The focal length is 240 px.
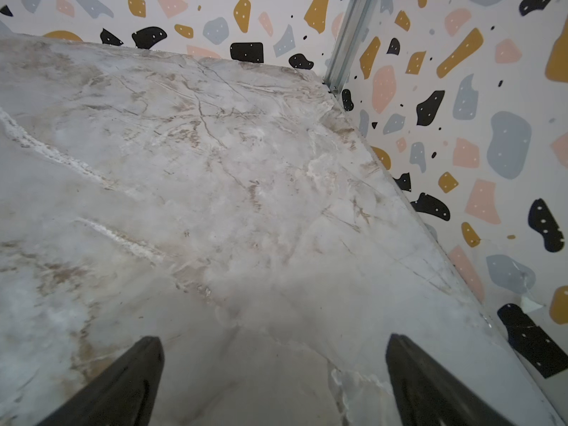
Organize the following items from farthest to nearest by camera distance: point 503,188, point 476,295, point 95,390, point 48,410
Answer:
point 476,295
point 503,188
point 48,410
point 95,390

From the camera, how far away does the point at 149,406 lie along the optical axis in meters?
0.09

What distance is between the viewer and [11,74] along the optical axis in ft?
0.78

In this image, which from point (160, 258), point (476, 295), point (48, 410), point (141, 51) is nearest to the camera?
point (48, 410)

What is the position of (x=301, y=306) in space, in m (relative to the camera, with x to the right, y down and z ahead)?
(0.012, 0.062, 0.170)

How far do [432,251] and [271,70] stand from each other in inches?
13.35

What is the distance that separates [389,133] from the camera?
37.3cm

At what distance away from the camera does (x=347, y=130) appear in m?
0.33

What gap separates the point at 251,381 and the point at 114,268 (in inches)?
4.30

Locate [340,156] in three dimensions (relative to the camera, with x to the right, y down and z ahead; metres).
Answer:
(0.067, -0.064, 0.291)

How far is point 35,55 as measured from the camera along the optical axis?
0.27 meters

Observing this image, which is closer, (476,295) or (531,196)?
(531,196)

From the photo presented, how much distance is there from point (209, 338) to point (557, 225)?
296 mm

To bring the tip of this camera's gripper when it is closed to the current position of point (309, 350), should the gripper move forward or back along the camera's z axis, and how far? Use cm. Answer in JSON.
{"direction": "forward", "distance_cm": 5.9}

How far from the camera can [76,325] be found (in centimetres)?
13.1

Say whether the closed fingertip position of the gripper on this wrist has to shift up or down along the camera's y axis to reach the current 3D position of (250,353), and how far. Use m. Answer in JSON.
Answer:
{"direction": "down", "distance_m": 0.029}

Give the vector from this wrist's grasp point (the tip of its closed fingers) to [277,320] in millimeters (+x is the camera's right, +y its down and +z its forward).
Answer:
(-2, 17, 65)

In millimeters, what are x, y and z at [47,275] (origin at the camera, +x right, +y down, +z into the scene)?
(-145, 36, 141)

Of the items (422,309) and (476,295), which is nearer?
(422,309)

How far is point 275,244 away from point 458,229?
232 mm

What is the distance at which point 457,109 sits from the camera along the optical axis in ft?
0.93

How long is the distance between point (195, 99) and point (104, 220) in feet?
0.59

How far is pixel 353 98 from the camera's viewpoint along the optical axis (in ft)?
1.45

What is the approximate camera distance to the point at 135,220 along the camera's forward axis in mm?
177

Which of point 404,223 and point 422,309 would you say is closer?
point 422,309

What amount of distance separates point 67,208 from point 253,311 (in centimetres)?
15.2

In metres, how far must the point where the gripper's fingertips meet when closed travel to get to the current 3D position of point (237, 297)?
0.07
